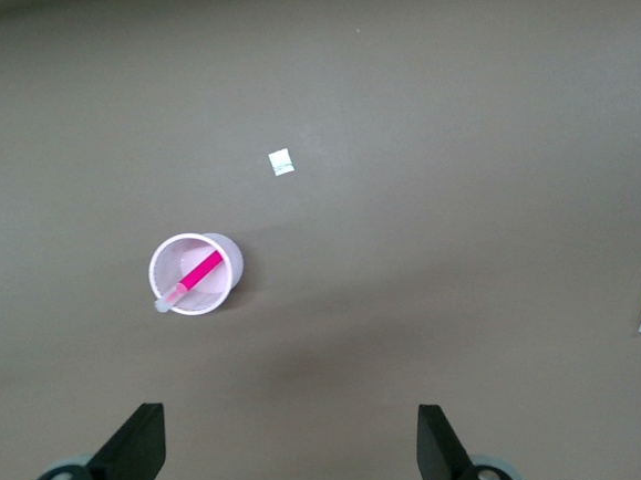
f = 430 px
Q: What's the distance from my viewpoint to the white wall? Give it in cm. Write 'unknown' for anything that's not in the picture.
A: unknown
Q: Please report the distance between the lens and point (309,166). Give it in cm.
A: 55 cm.
Q: What's the 3D distance the small white scrap located at (281,163) to point (309,388)? Give it in cm. Write 'unknown' for anything that's not in the picture.
A: 30 cm.
Q: Estimate depth: point (214,397). Give it in cm.
A: 57 cm.
